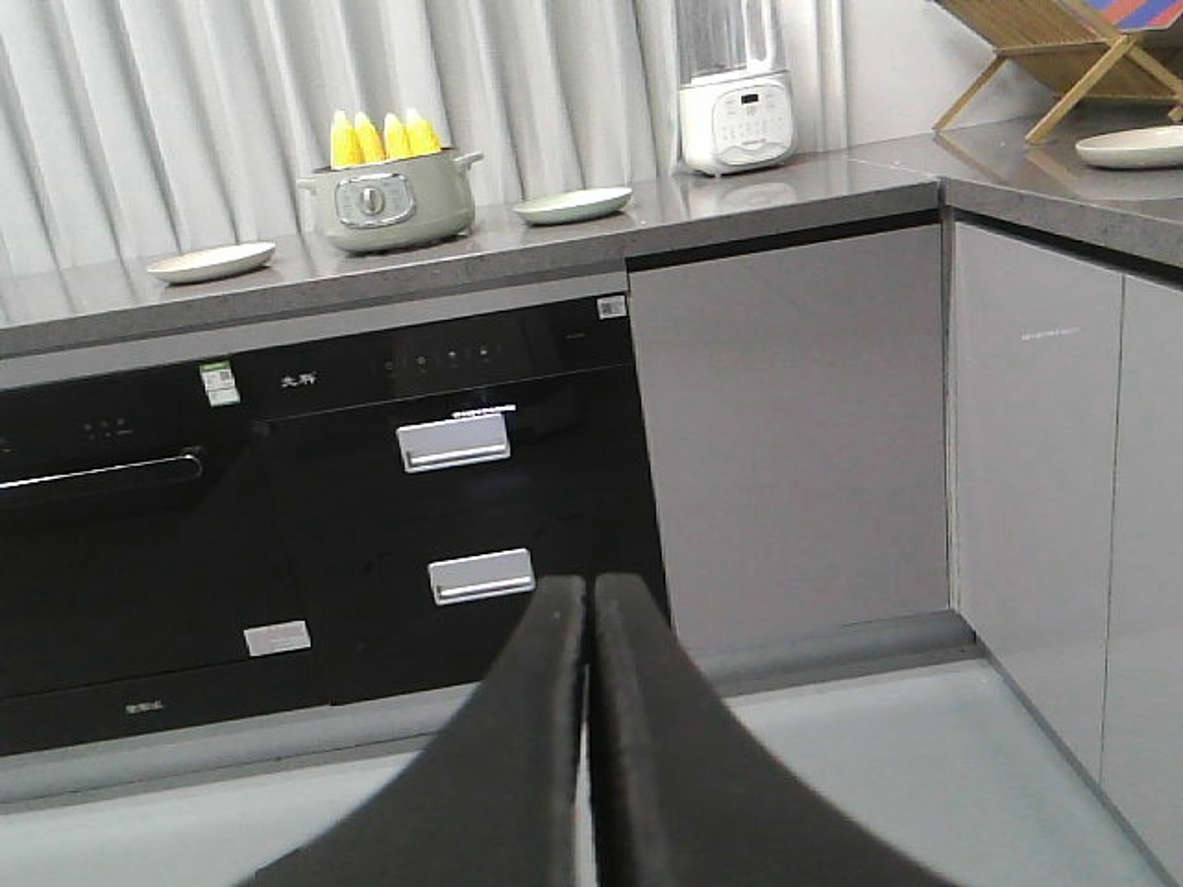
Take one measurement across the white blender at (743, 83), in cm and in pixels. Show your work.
Real size ≈ 19.5 cm
Endpoints: (681, 89), (788, 80)
Size in pixels = √((788 - 681)² + (89 - 80)²) = 107 px
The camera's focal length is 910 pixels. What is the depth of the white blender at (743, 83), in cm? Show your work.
Depth = focal length × real size / size in pixels = 910 × 19.5 / 107 = 165.8 cm
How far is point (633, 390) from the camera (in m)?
1.408
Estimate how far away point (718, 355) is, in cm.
138.8
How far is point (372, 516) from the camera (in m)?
1.458
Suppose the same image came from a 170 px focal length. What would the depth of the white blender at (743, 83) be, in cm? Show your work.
Depth = focal length × real size / size in pixels = 170 × 19.5 / 107 = 31.0 cm
